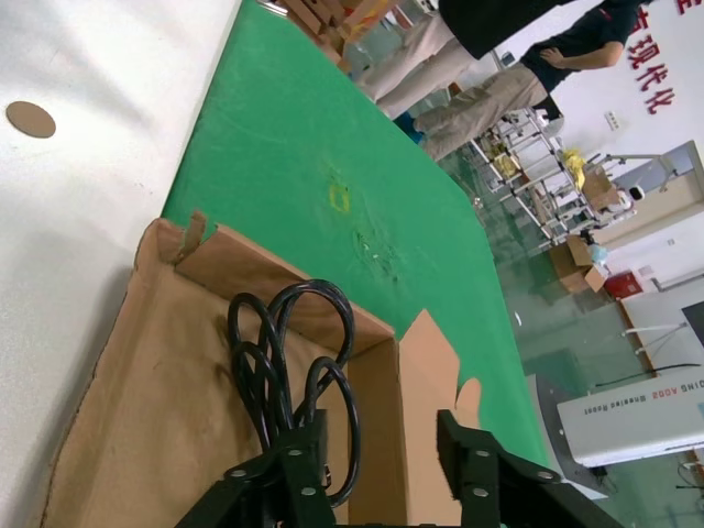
**Need to know the nearer one: the spot at (172, 378) or the spot at (527, 200).
(A) the spot at (172, 378)
(B) the spot at (527, 200)**
A

**So how far away from us is the box floor at (133, 385) in this picture?
(A) 2 inches
(B) 9 inches
(C) 19 inches
(D) 4 inches**
B

**Need the farther of the spot at (188, 340) and the spot at (372, 256) from the camera.
(A) the spot at (372, 256)
(B) the spot at (188, 340)**
A

**Need the closer of the spot at (367, 287) and the spot at (591, 87) to the camera.
(A) the spot at (591, 87)
(B) the spot at (367, 287)**
B

